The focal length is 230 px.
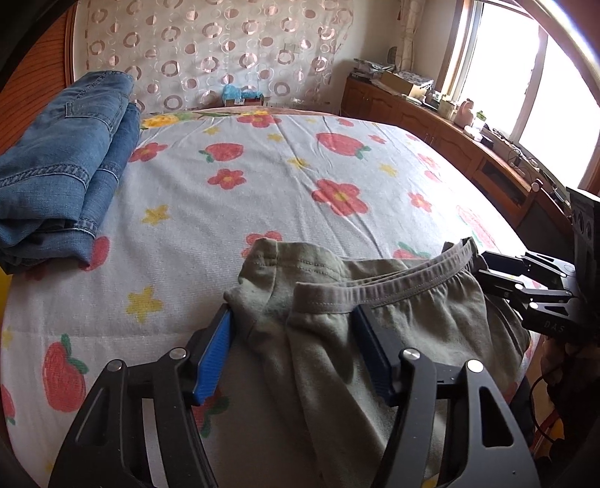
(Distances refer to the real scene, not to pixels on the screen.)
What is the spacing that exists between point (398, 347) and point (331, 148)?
258mm

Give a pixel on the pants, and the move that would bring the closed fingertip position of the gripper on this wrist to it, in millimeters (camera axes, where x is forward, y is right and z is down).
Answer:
[431,325], offset (-12, 83, 8)

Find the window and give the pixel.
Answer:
(525,75)

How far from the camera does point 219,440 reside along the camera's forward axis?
79mm

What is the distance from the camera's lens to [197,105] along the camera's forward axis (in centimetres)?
152.2

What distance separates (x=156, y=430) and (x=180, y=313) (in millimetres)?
67

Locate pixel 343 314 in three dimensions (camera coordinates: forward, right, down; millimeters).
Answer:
(107, 23, 28)

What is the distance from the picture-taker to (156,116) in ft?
3.174

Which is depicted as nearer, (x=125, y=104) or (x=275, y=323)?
(x=275, y=323)

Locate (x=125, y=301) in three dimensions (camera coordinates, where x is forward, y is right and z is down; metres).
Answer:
(0.113, -0.101, 0.028)

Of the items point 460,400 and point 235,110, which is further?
point 235,110

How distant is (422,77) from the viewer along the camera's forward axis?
4.242 ft

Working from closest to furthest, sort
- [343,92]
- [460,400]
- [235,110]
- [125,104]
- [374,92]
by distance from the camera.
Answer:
1. [460,400]
2. [125,104]
3. [235,110]
4. [374,92]
5. [343,92]

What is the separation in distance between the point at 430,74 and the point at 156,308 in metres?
2.269

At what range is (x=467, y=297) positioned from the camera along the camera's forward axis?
5.08 inches

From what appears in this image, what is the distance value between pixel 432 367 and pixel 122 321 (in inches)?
5.99

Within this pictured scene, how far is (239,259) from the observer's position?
145 millimetres

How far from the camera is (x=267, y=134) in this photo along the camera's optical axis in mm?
272

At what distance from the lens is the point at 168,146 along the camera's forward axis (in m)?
0.229
